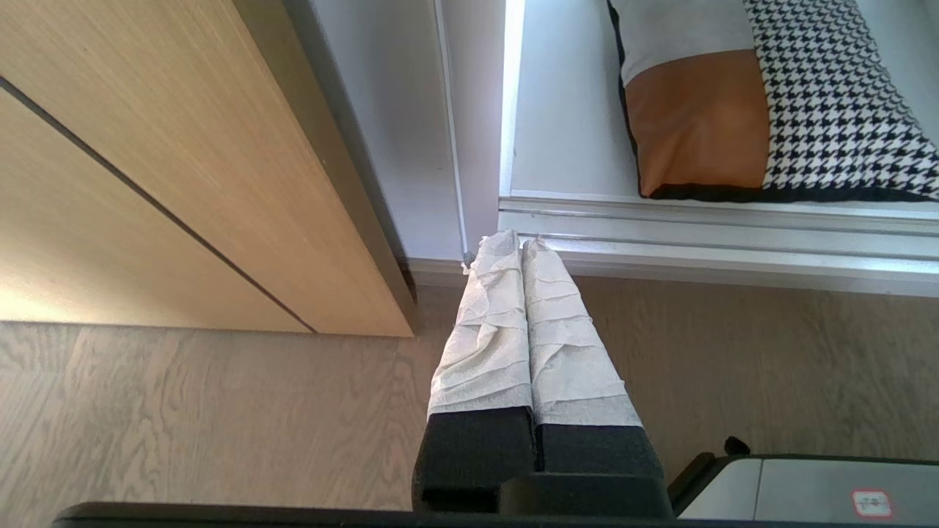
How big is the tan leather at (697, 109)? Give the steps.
True size ≈ 19.5 cm
Edge pixels: (692, 56), (704, 184)
Size in pixels = sqrt((704 - 692)^2 + (184 - 56)^2) = 129 px
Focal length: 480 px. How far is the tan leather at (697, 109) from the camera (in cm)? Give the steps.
Distance = focal length * true size / size in pixels = 480 * 19.5 / 129 = 72.6 cm
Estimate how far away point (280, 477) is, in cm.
67.7
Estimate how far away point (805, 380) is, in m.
0.719
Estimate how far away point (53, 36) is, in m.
0.233
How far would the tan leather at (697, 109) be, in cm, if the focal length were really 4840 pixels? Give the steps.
Distance = focal length * true size / size in pixels = 4840 * 19.5 / 129 = 731.6 cm
